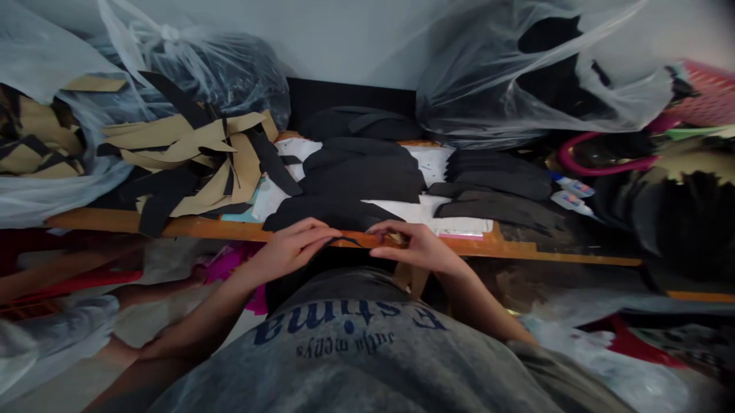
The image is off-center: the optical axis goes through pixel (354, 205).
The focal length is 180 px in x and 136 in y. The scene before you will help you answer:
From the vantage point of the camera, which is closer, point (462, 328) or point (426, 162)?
point (462, 328)

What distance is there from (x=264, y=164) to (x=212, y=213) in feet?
0.553

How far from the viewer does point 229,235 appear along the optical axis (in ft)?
1.185

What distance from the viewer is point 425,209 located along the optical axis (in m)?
0.394

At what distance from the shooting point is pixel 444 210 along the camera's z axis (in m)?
0.386

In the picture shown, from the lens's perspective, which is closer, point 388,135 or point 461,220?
point 461,220

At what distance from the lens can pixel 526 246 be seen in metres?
0.387

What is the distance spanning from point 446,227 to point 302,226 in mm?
303

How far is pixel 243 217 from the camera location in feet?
1.195

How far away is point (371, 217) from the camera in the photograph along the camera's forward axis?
1.226ft

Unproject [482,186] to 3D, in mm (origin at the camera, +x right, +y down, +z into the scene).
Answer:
(286, -56, 403)

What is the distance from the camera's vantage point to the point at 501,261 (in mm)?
973

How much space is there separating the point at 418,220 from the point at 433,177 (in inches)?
5.80

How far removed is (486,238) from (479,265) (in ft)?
2.632

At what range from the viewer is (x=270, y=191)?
0.388 meters

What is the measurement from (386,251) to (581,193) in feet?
1.835

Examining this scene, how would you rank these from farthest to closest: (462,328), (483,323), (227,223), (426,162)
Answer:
(426,162), (227,223), (483,323), (462,328)

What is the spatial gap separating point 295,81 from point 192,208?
0.585 meters

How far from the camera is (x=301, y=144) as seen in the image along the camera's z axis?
43.5 cm

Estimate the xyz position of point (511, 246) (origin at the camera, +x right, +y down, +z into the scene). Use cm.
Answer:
(33.8, 11.6, 38.6)

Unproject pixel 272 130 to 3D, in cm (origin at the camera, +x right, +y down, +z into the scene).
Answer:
(-18.2, -22.2, 40.3)

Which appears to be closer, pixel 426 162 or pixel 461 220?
pixel 461 220

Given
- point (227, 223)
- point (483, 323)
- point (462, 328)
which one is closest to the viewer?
point (462, 328)
